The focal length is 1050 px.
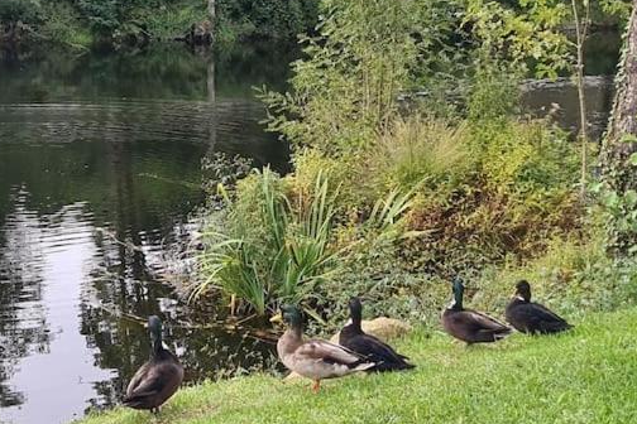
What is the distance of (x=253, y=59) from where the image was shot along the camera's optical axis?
3868 cm

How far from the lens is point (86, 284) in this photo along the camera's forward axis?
532 inches

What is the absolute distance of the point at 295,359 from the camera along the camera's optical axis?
7553 millimetres

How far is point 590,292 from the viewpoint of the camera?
10.1 meters

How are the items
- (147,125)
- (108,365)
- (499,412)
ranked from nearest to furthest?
(499,412) → (108,365) → (147,125)

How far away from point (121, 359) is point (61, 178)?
8805 millimetres

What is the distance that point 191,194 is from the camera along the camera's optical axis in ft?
60.2

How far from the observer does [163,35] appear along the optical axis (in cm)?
4085

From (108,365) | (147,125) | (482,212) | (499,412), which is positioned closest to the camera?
(499,412)

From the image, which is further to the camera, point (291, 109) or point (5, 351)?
point (291, 109)

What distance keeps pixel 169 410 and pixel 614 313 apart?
3804 mm

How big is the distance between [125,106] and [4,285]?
1491cm

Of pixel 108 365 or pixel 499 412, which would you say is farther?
pixel 108 365

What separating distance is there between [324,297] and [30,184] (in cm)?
837

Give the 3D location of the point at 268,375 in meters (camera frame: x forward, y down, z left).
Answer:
(9.24, 1.45, 0.44)

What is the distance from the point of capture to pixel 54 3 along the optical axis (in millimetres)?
40513

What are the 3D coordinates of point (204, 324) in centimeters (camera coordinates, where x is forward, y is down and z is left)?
(1216, 132, 134)

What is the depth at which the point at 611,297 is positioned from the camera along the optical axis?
9.67 metres

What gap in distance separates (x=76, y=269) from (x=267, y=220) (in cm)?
310

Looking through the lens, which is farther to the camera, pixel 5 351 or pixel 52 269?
pixel 52 269

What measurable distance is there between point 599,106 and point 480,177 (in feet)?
47.7

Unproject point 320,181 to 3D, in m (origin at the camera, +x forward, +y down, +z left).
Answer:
(13.86, -0.41, -0.02)

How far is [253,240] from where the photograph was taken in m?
12.5
